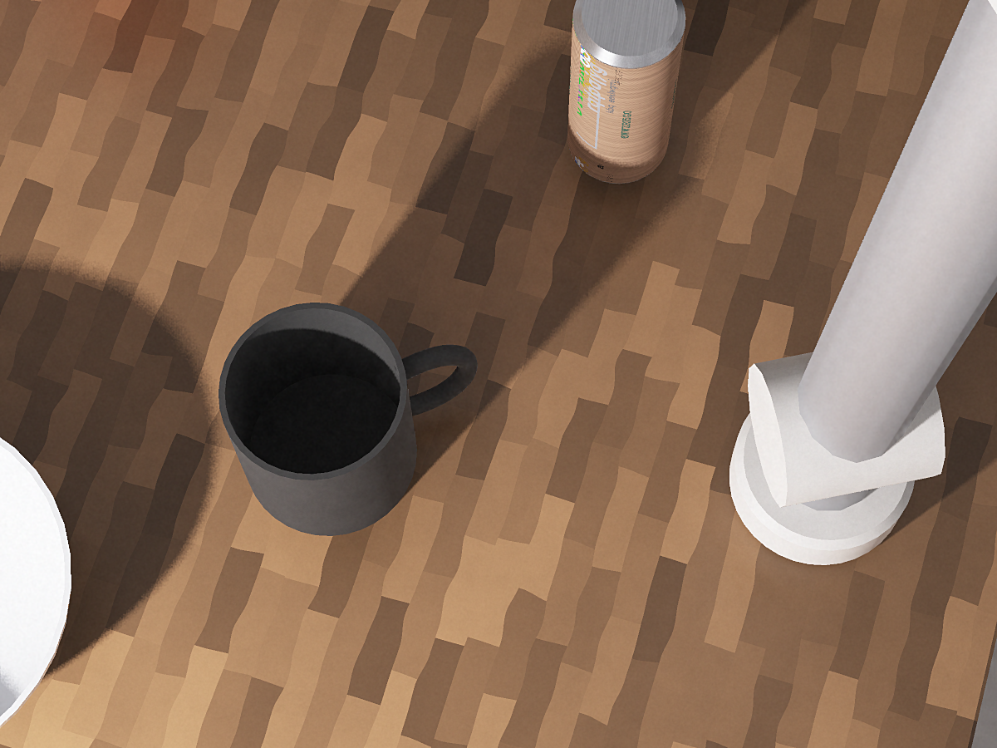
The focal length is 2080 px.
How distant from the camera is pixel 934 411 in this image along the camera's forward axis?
0.912m

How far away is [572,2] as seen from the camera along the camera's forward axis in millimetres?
1126

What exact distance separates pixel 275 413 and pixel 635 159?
0.224m

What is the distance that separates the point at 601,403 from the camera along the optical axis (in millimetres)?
1048

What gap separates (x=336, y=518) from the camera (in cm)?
99.8

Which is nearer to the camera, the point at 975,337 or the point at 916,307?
the point at 916,307

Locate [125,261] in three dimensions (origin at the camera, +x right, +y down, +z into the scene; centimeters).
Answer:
(-19.4, -5.8, 107.7)

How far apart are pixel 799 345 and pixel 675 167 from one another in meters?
0.117

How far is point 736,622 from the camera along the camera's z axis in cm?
100.8

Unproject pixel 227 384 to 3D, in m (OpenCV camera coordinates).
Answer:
(-0.125, 0.005, 0.958)

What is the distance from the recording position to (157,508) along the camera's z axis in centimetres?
103.2

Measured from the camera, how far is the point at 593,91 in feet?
3.280

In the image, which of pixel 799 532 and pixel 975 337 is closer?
pixel 799 532

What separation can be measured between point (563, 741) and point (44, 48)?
46.5cm

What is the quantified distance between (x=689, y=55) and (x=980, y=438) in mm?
258

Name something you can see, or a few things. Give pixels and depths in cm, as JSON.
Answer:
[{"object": "can", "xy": [623, 85], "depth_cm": 98.2}]

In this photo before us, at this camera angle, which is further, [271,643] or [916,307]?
[271,643]

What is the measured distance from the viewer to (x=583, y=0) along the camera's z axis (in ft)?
3.197
